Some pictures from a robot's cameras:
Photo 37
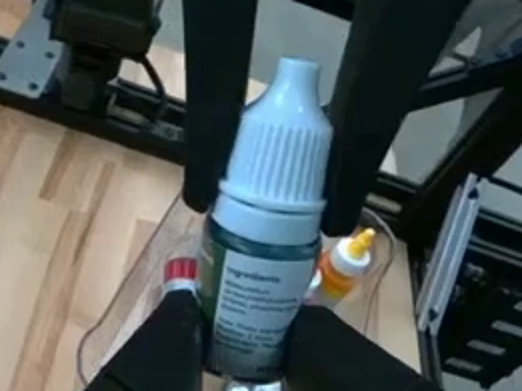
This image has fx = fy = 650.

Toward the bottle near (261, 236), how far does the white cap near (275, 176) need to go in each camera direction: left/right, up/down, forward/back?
0.1 inches to the left; 0.3 inches down; 0.0 inches forward
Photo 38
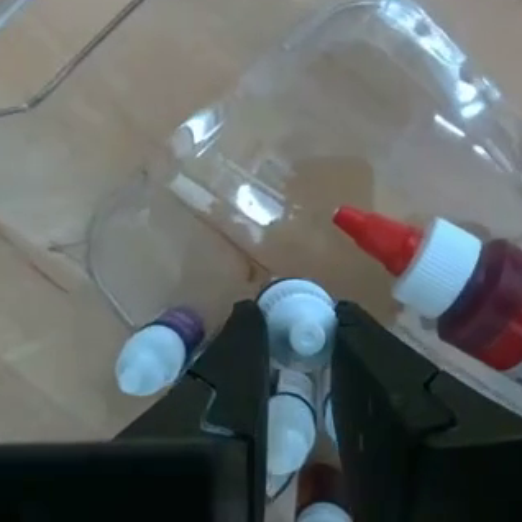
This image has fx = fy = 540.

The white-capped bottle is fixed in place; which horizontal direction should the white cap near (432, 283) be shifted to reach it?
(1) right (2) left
(2) left
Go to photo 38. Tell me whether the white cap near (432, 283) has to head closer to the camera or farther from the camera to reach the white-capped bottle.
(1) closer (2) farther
(1) closer
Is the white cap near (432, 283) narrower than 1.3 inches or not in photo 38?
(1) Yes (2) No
(1) Yes
